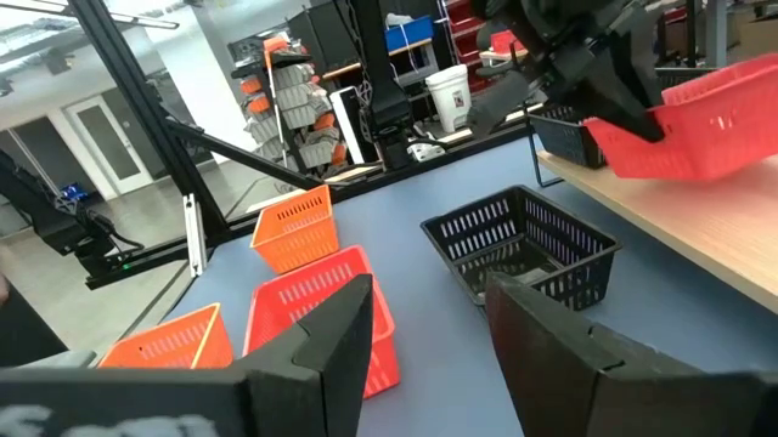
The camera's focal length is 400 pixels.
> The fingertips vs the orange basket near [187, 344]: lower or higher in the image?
The fingertips are higher in the image.
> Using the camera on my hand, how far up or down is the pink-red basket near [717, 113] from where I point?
Go 0.033 m up.
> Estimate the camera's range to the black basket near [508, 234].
I'd say 0.412 m.
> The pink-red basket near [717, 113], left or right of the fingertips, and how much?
Approximately 0.198 m to the right.
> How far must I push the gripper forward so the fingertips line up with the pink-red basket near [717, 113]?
Close to 0.162 m.
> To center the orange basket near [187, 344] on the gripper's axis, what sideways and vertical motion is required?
0.209 m to the left and 0.192 m down, roughly.
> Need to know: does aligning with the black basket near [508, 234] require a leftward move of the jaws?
no
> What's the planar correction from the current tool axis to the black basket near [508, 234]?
To center the black basket near [508, 234] on the tool axis, the gripper moves 0.113 m to the right and 0.103 m down.
